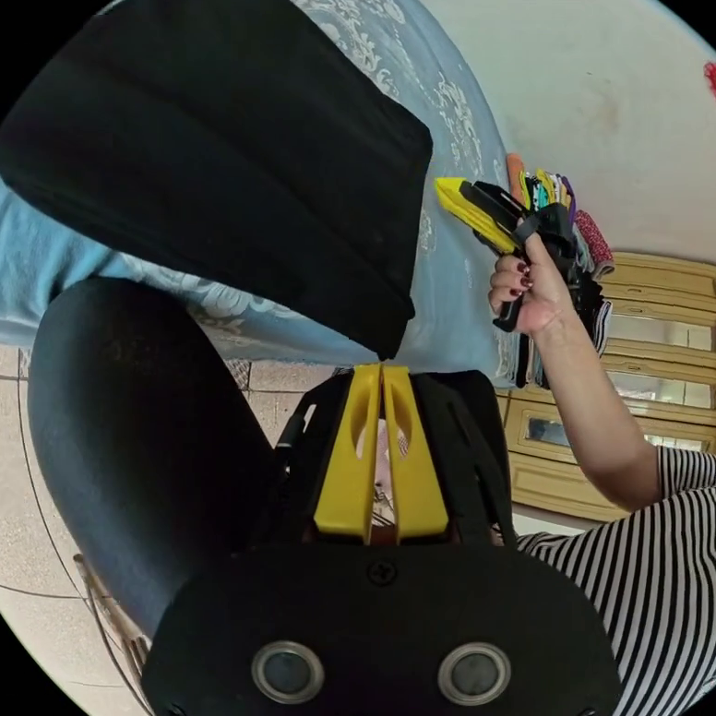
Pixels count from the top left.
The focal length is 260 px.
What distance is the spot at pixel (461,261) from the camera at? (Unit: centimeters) 40.0
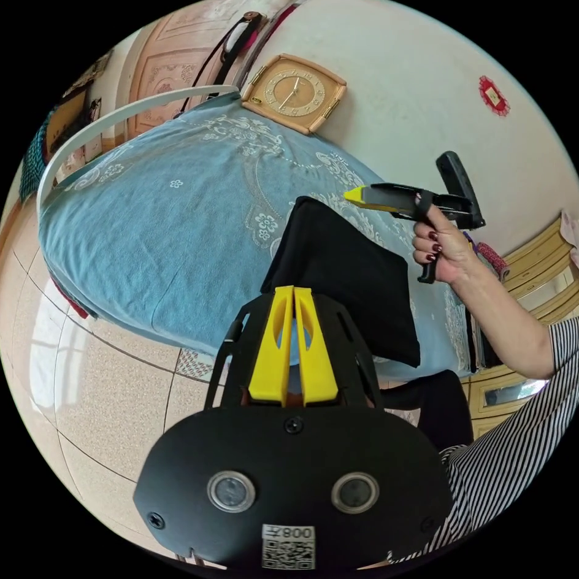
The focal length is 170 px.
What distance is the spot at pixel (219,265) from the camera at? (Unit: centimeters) 20.4
